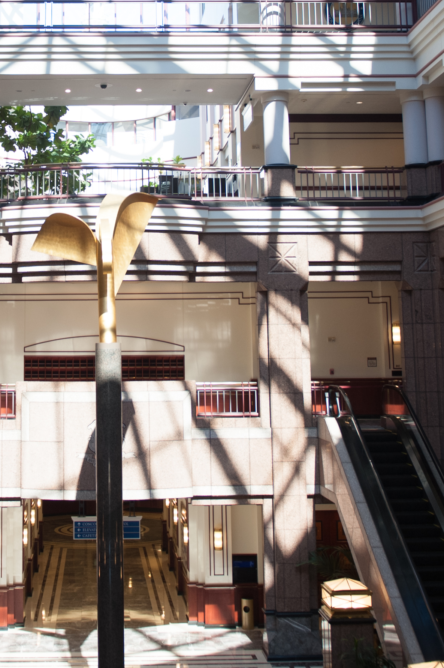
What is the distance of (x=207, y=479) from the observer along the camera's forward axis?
23.3 meters

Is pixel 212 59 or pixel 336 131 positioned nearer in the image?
pixel 212 59

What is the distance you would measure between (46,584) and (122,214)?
16865 mm

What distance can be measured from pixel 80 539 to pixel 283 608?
4414 mm

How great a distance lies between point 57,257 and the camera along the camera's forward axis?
19.5 m

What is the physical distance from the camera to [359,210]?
2463cm

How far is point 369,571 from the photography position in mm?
19693

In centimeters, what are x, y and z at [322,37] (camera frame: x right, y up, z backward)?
(243, 708, -2517)

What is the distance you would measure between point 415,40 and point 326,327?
8199 millimetres

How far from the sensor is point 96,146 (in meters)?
55.6

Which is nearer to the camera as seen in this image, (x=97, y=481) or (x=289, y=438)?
(x=97, y=481)

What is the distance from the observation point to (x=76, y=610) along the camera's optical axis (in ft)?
88.9

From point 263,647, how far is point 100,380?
34.4ft

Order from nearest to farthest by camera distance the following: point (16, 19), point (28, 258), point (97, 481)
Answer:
point (97, 481)
point (28, 258)
point (16, 19)

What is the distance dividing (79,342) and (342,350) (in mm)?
7099

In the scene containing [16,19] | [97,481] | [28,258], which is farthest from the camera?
[16,19]

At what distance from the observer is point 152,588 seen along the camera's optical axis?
1171 inches

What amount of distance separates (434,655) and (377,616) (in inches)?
80.0

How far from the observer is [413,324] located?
80.7 ft

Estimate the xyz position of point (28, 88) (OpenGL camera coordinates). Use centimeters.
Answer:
(-479, 607, -2570)

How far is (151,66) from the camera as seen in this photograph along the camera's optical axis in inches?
974

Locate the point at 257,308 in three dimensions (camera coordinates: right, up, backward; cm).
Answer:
(80, 61, -2466)

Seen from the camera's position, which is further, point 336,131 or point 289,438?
point 336,131
